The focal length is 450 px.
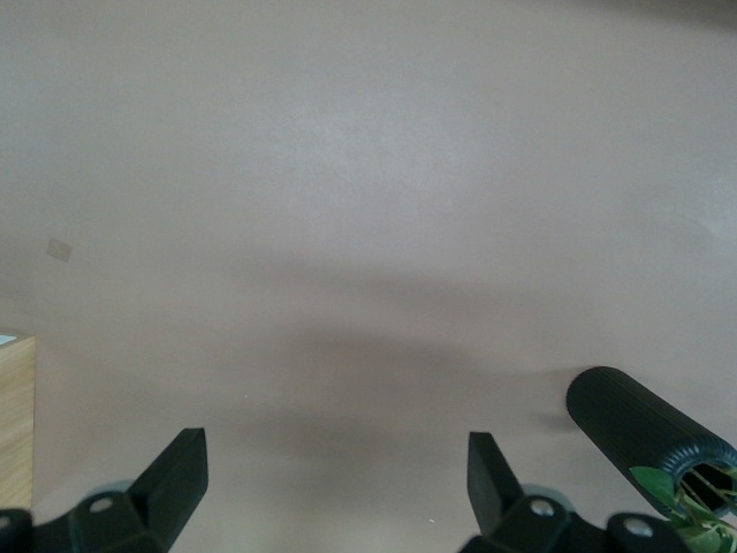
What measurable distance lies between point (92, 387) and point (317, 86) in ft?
1.615

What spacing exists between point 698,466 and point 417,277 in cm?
35.8

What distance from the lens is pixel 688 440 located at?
1.378ft

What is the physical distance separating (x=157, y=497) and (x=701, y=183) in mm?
679

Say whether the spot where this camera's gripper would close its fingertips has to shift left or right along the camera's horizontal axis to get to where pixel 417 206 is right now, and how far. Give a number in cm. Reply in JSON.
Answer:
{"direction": "right", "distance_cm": 6.9}

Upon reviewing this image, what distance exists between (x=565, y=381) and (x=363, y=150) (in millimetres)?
410

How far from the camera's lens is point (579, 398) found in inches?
22.73

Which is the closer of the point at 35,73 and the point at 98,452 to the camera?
the point at 35,73

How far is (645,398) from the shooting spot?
0.503 metres

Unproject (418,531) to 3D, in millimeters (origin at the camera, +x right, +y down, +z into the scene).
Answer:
(68, 365, 638)

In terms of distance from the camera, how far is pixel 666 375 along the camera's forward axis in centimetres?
60.5

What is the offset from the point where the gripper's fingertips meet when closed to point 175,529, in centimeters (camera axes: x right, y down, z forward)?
(-4.7, 1.5, -3.3)

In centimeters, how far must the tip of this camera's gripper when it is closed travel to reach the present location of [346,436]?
47.5

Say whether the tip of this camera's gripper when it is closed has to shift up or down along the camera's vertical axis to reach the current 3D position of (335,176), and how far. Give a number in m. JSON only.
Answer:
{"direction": "up", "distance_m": 0.186}

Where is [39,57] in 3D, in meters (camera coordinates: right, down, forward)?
(-0.395, -0.264, 0.526)

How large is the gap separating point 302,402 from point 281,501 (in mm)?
153

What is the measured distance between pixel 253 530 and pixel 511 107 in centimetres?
67.0

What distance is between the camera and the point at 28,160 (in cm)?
54.6

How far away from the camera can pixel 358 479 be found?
0.623 meters

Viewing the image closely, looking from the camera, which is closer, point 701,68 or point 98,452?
point 701,68

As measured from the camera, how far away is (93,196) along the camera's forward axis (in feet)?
1.818

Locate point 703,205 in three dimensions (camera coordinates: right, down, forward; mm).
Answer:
(427, -94, 568)

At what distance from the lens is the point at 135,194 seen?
555 mm

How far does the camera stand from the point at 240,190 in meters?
0.556

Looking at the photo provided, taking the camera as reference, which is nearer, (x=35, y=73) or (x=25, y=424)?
(x=35, y=73)
